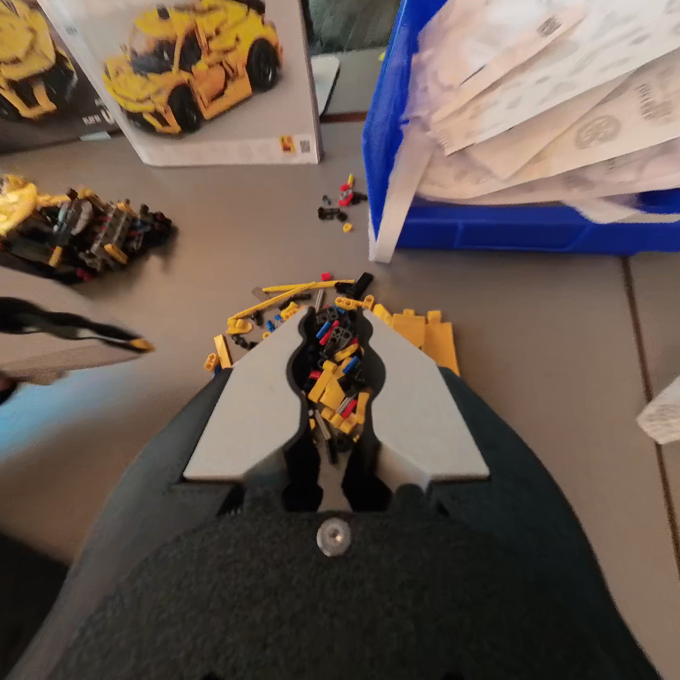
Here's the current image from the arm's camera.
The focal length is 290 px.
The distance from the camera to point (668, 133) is 15.6 cm.
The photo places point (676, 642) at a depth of 13.5 cm.
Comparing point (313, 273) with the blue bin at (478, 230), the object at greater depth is point (313, 273).
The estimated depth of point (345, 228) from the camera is 28.5 cm.
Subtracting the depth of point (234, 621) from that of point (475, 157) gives 15.8 cm.
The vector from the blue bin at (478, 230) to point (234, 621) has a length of 23.1 cm.
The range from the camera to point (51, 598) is 18.0 cm.
